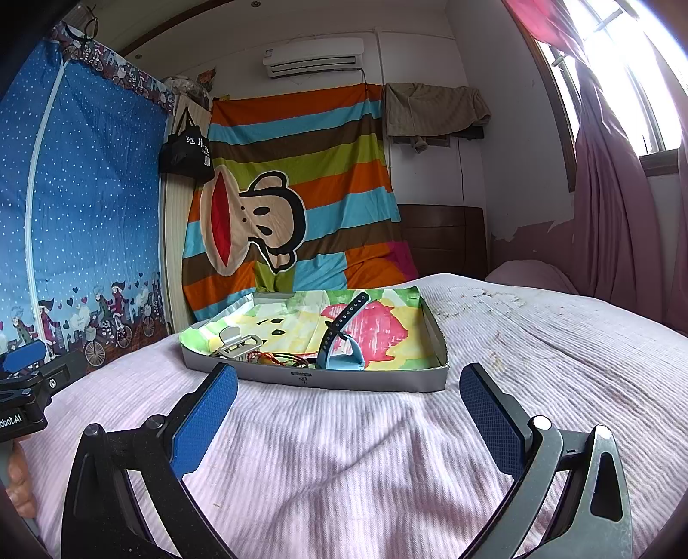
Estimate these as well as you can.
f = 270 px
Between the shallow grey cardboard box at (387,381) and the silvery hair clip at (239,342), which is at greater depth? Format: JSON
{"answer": "silvery hair clip"}
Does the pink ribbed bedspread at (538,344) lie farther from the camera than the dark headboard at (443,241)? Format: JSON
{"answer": false}
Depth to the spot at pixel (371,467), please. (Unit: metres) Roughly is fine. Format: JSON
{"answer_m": 0.16}
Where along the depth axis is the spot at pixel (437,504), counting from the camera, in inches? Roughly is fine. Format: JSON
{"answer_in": 5}
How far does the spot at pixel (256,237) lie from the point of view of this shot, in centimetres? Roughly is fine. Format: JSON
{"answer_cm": 140}
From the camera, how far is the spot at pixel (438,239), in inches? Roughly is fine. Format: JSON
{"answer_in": 65}
